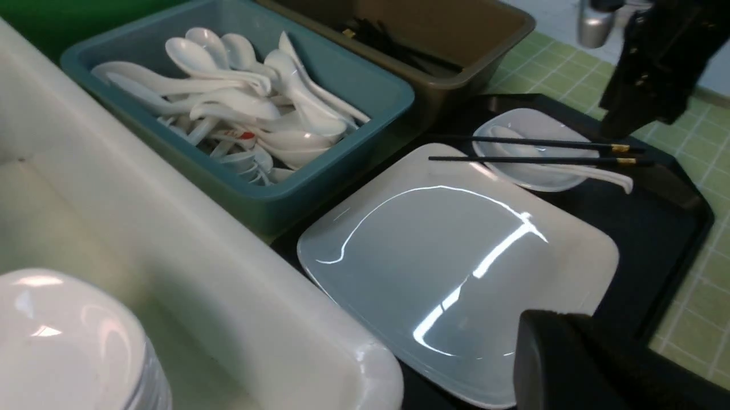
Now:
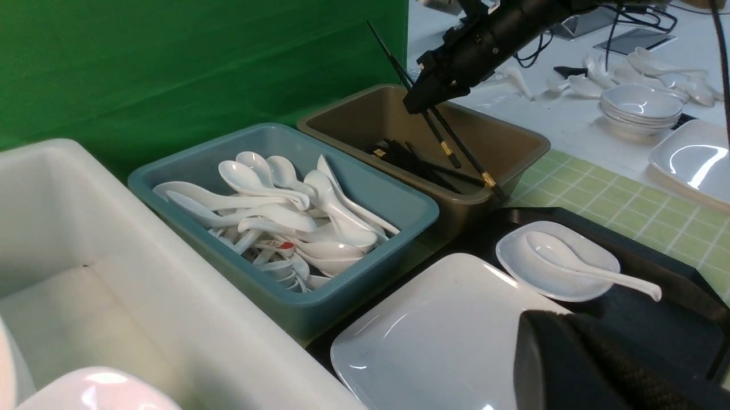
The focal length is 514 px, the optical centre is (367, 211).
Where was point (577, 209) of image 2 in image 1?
[557, 96]
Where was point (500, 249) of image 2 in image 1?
[476, 139]
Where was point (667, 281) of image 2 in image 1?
[642, 171]
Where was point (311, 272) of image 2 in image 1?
[275, 165]
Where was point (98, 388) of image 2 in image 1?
[33, 293]
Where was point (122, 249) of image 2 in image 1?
[57, 138]
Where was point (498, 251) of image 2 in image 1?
[474, 141]
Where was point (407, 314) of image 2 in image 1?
[378, 207]
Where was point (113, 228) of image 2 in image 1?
[44, 114]
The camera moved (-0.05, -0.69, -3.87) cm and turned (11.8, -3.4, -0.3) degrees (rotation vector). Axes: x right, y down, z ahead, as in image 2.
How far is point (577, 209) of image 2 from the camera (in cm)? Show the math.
Same point in image 1: (557, 96)
Lens distortion: small
Corrected for the turn = (557, 96) rotated by (-11.8, 3.4, 0.3) degrees = (588, 203)
Shift in x = 588 - 577 = 11 px
Pixels from centre = 588 - 367 = 221 px
Depth = (focal length * move right - pixels from centre * move ahead) / shift = (514 * (-0.05) - 221 * (-3.87)) / 11 = (-25.7 - (-855.27)) / 11 = 829.57 / 11 = 75.4 cm
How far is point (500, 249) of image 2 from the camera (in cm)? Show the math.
Same point in image 1: (476, 139)
Lens distortion: small
Corrected for the turn = (476, 139) rotated by (-11.8, 3.4, 0.3) degrees = (508, 246)
Shift in x = 508 - 500 = 8 px, too small to triangulate
Estimated depth ≈ 61.9 cm
